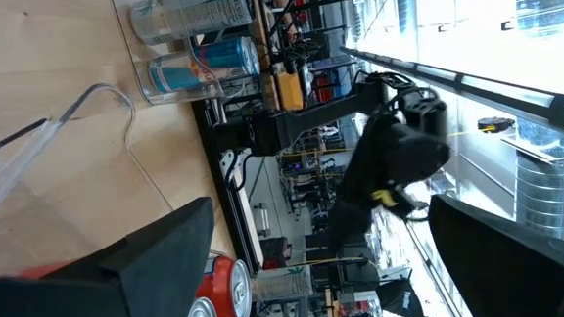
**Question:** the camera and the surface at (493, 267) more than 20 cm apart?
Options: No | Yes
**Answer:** No

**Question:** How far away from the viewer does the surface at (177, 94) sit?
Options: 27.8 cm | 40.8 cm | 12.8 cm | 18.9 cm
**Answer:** 40.8 cm

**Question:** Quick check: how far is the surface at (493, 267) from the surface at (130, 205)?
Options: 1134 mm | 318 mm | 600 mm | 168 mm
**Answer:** 318 mm

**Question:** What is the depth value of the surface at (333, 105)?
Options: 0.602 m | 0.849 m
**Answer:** 0.602 m

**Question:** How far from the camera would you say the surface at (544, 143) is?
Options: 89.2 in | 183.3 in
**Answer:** 89.2 in

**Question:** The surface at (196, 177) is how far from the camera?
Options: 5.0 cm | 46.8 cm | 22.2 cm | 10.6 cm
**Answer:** 46.8 cm

